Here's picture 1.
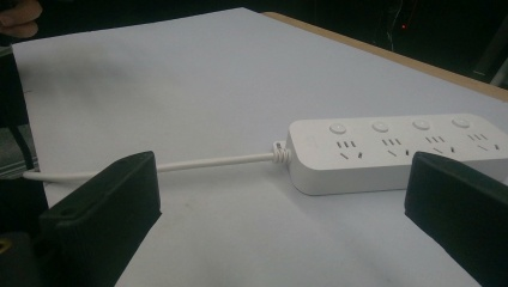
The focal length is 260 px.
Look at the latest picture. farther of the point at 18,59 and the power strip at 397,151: the point at 18,59
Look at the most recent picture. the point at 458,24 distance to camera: 143.7 centimeters
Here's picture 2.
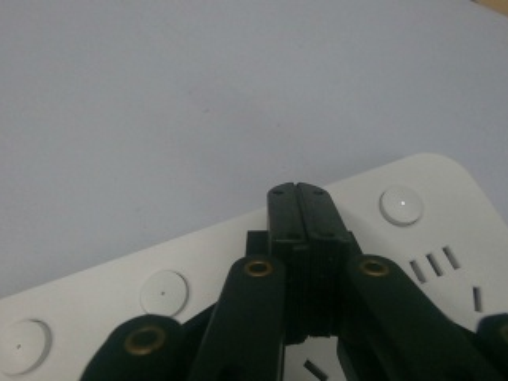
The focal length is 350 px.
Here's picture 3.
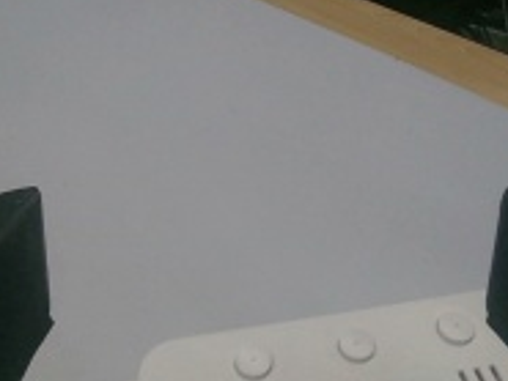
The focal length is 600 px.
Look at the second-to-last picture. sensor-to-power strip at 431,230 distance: 11.5 centimeters
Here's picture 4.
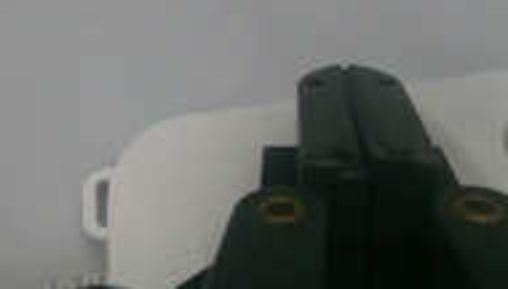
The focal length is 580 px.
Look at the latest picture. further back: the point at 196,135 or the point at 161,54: the point at 161,54
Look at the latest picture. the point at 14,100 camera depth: 15.5 centimeters
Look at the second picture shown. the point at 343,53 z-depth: 19.1 centimeters
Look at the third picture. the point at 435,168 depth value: 36.9 centimeters
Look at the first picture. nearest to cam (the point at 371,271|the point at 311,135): the point at 371,271
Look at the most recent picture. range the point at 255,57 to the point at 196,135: 4.4 centimeters
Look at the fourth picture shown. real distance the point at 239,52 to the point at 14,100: 6.0 centimeters
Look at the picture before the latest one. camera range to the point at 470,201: 34.9 centimeters
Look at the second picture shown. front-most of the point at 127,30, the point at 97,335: the point at 97,335
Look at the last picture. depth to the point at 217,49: 15.6 centimeters
